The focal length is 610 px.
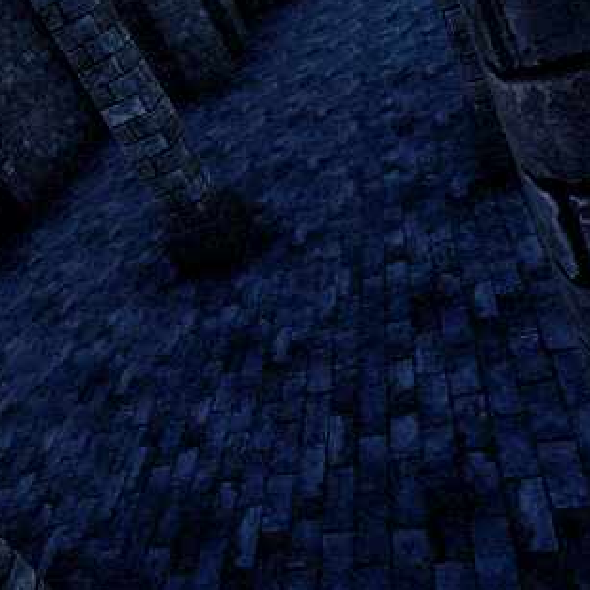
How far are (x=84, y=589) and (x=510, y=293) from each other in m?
3.07

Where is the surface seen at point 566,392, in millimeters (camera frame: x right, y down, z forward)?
(1395, 462, 3672)

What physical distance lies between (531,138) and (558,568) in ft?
8.52

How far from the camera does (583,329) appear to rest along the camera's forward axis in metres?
1.26

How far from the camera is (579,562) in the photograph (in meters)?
3.07

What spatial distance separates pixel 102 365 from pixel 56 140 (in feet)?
23.7

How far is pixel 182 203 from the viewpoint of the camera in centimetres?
584

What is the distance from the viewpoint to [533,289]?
431 cm

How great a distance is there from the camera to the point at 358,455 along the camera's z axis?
390cm

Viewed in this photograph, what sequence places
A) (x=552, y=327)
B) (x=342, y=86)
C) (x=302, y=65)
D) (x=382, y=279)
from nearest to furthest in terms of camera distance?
(x=552, y=327), (x=382, y=279), (x=342, y=86), (x=302, y=65)

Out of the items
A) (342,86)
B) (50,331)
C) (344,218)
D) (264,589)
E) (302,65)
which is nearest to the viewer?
(264,589)

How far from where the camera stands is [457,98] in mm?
6855

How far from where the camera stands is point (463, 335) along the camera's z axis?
4.25m

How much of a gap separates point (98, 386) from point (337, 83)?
5.78m

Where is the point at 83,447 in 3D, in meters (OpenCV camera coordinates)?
(-1.70, 1.17, 4.95)

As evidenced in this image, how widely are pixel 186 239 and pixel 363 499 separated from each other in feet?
10.4

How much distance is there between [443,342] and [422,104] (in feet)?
12.6

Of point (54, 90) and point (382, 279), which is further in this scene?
point (54, 90)

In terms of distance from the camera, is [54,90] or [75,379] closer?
[75,379]

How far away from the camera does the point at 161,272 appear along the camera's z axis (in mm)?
6669

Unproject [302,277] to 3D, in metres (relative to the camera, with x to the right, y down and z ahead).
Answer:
(0.04, -0.18, 5.47)

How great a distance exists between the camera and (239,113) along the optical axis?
9848mm
